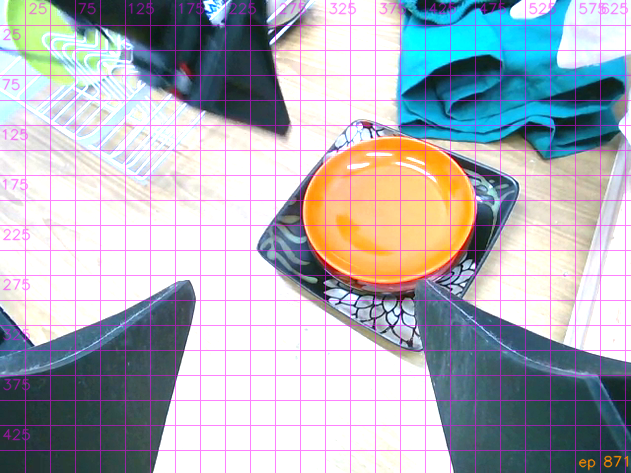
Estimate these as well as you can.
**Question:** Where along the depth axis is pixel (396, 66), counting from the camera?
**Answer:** roughly 490 mm

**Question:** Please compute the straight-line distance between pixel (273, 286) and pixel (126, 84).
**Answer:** roughly 429 mm

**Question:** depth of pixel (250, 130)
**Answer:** roughly 493 mm

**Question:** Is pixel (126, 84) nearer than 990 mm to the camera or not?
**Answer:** yes

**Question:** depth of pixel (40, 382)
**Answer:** roughly 69 mm

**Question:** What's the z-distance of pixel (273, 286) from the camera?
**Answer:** roughly 390 mm

